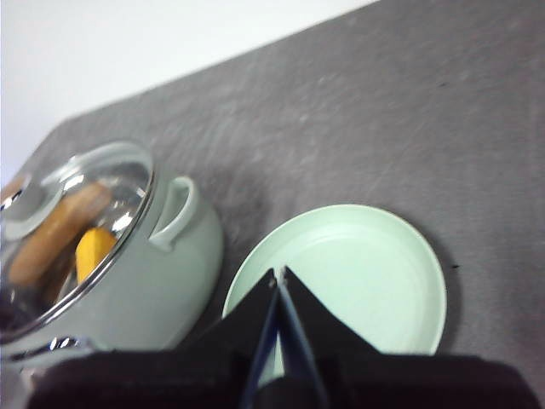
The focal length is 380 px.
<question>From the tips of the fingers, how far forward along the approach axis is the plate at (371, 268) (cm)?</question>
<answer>18.6 cm</answer>
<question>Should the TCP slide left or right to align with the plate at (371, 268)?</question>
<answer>right</answer>
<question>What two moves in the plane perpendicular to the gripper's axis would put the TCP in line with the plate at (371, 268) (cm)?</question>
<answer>right: 8.4 cm, then down: 10.8 cm</answer>
